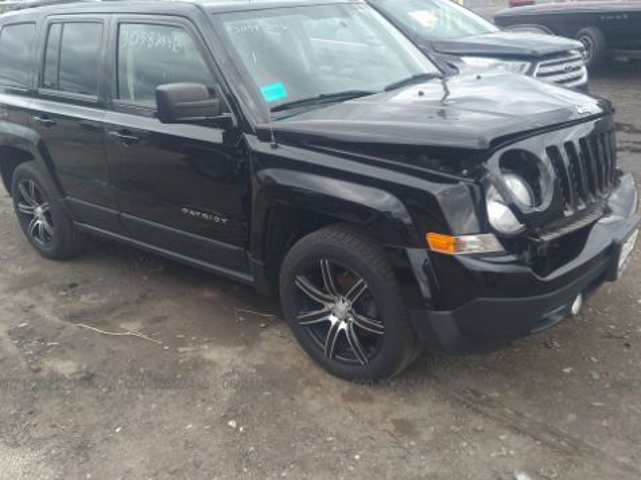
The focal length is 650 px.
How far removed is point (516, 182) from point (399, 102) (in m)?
0.81

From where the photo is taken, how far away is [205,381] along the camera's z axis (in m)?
3.50

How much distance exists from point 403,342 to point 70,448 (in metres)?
1.61

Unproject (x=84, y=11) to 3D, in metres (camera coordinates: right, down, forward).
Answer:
(-1.52, -1.47, 4.21)

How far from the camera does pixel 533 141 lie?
2856 millimetres

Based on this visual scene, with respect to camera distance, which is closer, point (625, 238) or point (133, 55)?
point (625, 238)

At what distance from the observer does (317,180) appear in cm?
305

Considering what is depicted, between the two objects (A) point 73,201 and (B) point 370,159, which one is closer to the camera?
(B) point 370,159

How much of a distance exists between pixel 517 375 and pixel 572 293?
2.15 feet

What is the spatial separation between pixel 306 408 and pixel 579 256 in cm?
148

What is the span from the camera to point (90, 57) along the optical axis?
413 cm

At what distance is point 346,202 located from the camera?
9.59 feet

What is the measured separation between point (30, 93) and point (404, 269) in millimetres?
3293

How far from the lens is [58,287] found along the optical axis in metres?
4.81

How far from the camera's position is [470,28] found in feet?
26.8

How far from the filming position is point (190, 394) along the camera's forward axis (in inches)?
134

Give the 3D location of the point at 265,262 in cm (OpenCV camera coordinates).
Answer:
(-29, 12, 351)

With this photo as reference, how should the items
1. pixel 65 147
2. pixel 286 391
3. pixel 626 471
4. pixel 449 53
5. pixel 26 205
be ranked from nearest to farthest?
pixel 626 471
pixel 286 391
pixel 65 147
pixel 26 205
pixel 449 53

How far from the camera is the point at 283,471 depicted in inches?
111

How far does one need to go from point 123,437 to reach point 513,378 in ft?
6.34

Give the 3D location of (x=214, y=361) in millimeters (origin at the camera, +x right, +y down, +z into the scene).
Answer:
(-588, 675, 3678)

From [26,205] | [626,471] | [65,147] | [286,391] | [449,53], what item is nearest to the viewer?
[626,471]

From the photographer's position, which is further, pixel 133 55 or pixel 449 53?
pixel 449 53
